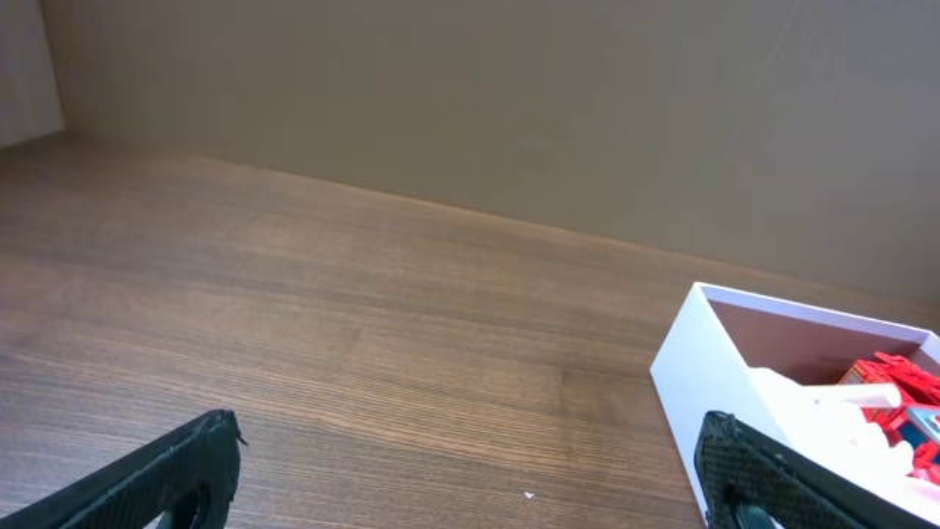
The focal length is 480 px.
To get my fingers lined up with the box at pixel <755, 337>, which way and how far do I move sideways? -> right: 226 mm
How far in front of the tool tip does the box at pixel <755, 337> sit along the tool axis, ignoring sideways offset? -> 243 mm
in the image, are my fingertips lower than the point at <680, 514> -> no
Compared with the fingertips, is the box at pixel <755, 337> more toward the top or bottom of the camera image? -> top
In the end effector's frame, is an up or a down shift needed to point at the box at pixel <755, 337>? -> down
